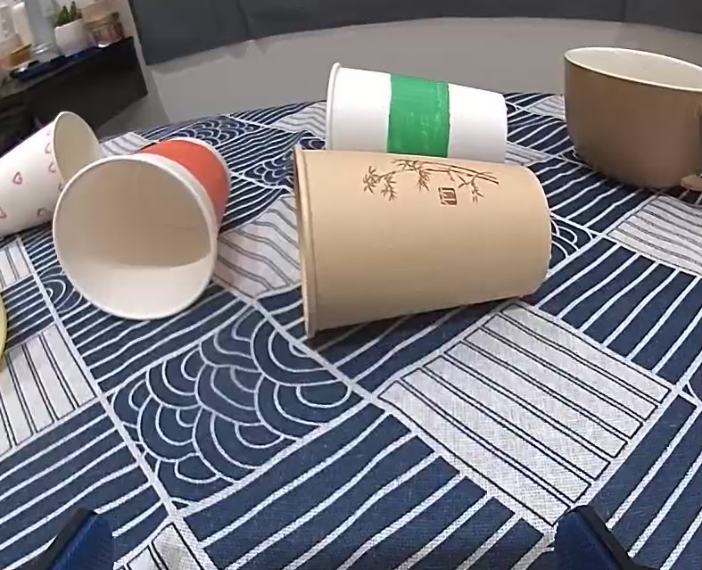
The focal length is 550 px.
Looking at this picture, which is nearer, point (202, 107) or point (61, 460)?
point (61, 460)

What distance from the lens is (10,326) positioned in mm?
251

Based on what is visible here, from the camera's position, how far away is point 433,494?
0.144 m

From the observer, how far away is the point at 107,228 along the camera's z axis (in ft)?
0.730

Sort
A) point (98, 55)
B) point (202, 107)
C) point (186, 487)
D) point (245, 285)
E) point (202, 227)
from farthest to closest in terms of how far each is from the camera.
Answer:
point (202, 107) → point (98, 55) → point (245, 285) → point (202, 227) → point (186, 487)

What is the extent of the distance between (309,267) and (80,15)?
1.093m

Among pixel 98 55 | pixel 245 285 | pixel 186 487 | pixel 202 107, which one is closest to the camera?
pixel 186 487

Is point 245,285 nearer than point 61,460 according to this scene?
No

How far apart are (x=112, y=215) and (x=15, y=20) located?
43.05 inches

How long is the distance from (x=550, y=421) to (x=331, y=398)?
0.073 meters

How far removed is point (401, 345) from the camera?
199 mm

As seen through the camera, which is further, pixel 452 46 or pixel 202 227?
pixel 452 46

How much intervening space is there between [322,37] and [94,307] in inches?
32.42

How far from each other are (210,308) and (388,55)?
2.709ft

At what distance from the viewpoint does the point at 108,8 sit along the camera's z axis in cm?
93.3

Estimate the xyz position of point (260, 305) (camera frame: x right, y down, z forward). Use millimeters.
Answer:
(-38, 8, 229)

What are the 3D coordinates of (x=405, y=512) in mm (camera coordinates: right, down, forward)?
(15, 62, 140)

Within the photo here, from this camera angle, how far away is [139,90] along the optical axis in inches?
40.04

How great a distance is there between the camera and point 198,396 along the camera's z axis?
7.43 inches

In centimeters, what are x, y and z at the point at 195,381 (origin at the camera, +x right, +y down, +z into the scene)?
(-5.8, 3.5, 19.6)

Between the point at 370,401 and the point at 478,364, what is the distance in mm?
40

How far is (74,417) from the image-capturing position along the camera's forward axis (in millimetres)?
188

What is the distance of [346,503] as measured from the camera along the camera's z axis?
0.145 meters
